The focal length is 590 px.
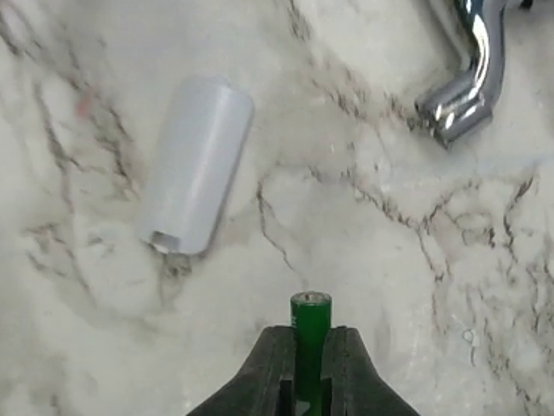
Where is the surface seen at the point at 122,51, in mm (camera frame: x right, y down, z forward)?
(-54, -55, 219)

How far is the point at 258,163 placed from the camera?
214 millimetres

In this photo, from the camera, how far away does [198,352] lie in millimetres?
213

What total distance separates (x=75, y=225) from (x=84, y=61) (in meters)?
0.058

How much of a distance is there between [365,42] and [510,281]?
10.1cm

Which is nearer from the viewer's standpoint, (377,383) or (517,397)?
(377,383)

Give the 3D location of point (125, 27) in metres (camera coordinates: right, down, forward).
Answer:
(-0.053, -0.063, 0.219)

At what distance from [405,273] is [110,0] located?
14.2cm

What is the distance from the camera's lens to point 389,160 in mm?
211

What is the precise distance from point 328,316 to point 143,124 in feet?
0.366

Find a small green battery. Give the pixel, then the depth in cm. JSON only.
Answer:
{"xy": [310, 312], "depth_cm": 14.0}

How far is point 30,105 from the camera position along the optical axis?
220 millimetres

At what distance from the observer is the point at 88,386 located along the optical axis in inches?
8.47

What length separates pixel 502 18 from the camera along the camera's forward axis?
19.3 centimetres

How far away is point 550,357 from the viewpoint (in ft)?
0.668

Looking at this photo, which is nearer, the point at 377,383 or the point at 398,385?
the point at 377,383

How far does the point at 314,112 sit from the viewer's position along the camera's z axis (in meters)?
0.213
